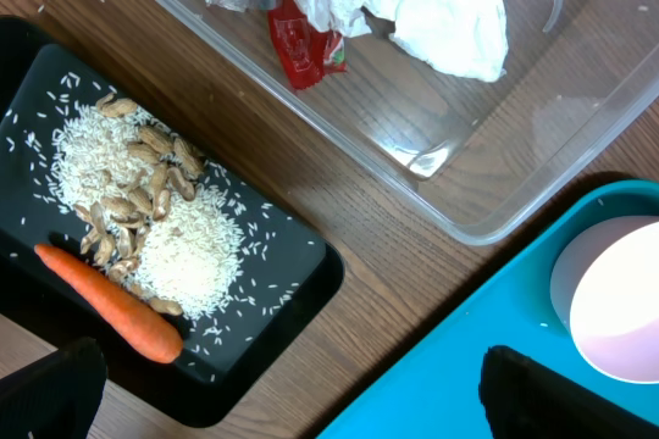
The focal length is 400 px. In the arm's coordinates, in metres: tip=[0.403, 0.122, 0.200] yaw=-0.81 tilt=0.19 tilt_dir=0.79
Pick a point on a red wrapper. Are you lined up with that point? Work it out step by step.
Red wrapper: pixel (310, 50)
Spot straight below the gripper: (295, 192)
Gap right in the picture: about 0.008 m
Gap up in the picture: about 0.092 m
Picture right, in the arm's axes = (cos(yaw), sin(yaw)) = (cos(-0.81), sin(-0.81)) = (0.689, -0.724)
Picture up, in the arm's axes = (-sin(yaw), cos(yaw)) = (0.724, 0.689)
Move = gap right * picture right + gap up * picture up = 0.008 * (0.689, -0.724) + 0.092 * (0.724, 0.689) = (0.072, 0.058) m
New position = tip + move = (0.403, 0.122) + (0.072, 0.058) = (0.475, 0.180) m
Length of the move = sqrt(0.072^2 + 0.058^2) = 0.092 m
Lined up (within 0.02 m)? 0.092 >= 0.02, so no
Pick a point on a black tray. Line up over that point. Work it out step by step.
Black tray: pixel (17, 62)
Spot straight below the gripper: (295, 192)
Gap right in the picture: about -0.188 m
Gap up in the picture: about 0.089 m
Picture right, in the arm's axes = (cos(yaw), sin(yaw)) = (cos(-0.81), sin(-0.81)) = (0.689, -0.724)
Picture up, in the arm's axes = (-sin(yaw), cos(yaw)) = (0.724, 0.689)
Move = gap right * picture right + gap up * picture up = -0.188 * (0.689, -0.724) + 0.089 * (0.724, 0.689) = (-0.065, 0.197) m
New position = tip + move = (0.403, 0.122) + (-0.065, 0.197) = (0.338, 0.319) m
Length of the move = sqrt((-0.065)^2 + 0.197^2) = 0.207 m
Lined up to begin with (within 0.02 m)? 0.207 >= 0.02, so no
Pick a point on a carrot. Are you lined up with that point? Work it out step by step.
Carrot: pixel (150, 334)
Spot straight below the gripper: (295, 192)
Gap right in the picture: about -0.110 m
Gap up in the picture: about -0.108 m
Picture right, in the arm's axes = (cos(yaw), sin(yaw)) = (cos(-0.81), sin(-0.81)) = (0.689, -0.724)
Picture up, in the arm's axes = (-sin(yaw), cos(yaw)) = (0.724, 0.689)
Move = gap right * picture right + gap up * picture up = -0.110 * (0.689, -0.724) + (-0.108) * (0.724, 0.689) = (-0.154, 0.005) m
New position = tip + move = (0.403, 0.122) + (-0.154, 0.005) = (0.249, 0.127) m
Length of the move = sqrt((-0.154)^2 + 0.005^2) = 0.154 m
Lined up (within 0.02 m)? 0.154 >= 0.02, so no
